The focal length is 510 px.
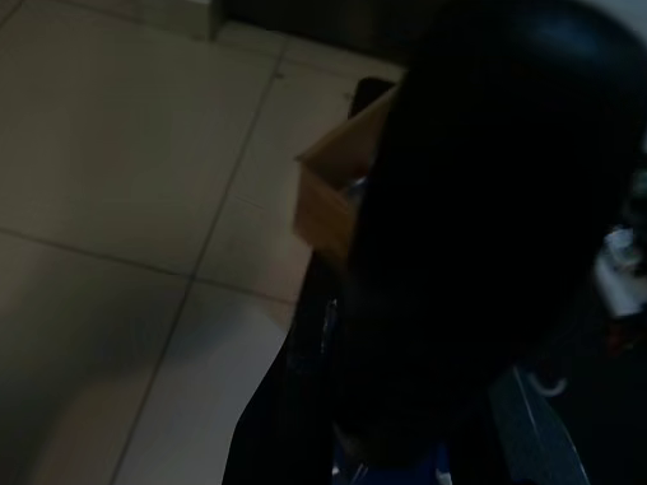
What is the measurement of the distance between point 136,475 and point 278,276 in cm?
35.1

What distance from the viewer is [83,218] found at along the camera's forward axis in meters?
0.859

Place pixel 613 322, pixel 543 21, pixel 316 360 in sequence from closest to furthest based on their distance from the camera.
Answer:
pixel 543 21 < pixel 316 360 < pixel 613 322

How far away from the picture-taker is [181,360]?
2.548ft

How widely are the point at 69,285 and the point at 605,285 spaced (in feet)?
2.952

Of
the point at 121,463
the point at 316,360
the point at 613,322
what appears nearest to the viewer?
the point at 316,360

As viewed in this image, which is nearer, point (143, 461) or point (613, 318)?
point (143, 461)

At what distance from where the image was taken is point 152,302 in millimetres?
813

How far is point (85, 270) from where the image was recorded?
2.710 ft

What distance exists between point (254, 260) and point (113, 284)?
0.731 feet

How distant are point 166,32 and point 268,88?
250 millimetres

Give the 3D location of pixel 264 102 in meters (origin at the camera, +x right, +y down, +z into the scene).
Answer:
(-0.115, -0.275, 1.009)

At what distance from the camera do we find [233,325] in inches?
31.75

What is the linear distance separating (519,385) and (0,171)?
996 mm

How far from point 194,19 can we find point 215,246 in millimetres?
491

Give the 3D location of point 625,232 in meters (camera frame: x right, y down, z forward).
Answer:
(0.563, -0.020, 0.916)

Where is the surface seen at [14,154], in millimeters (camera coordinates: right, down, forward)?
(-526, -150, 891)

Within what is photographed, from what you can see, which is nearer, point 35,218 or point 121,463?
point 121,463

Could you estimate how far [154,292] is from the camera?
820mm

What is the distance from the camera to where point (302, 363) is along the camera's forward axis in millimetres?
76

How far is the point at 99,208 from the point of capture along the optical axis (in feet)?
2.851

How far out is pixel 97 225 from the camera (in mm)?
856

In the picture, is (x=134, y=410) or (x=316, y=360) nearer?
(x=316, y=360)
